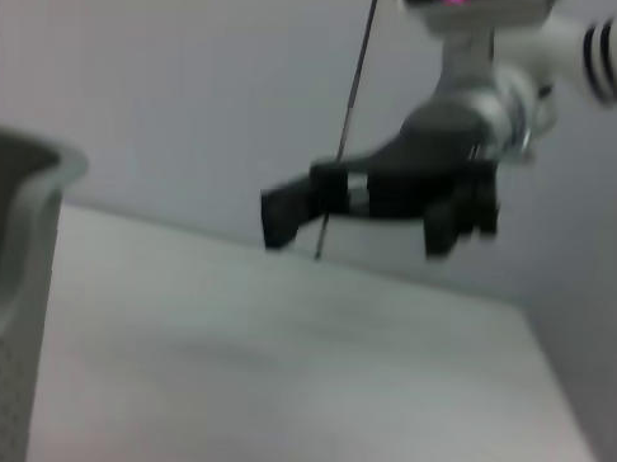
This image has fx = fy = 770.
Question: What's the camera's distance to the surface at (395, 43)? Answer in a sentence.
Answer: The depth is 0.793 m.

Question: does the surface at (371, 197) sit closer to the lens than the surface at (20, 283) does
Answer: No.

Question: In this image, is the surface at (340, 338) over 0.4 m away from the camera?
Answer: Yes.

